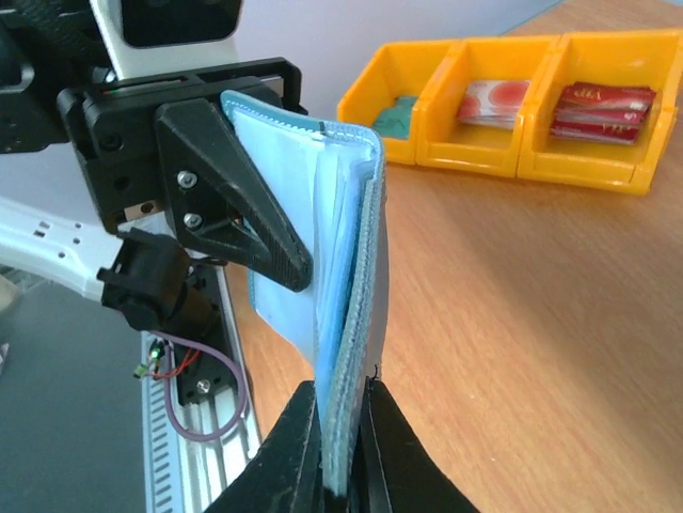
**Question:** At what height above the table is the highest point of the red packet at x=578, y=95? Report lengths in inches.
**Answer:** 1.3

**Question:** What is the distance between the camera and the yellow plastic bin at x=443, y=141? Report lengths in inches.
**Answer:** 21.1

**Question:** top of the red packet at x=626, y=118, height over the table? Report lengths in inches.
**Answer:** 1.1

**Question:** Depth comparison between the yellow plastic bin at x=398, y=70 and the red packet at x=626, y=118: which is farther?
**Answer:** yellow plastic bin

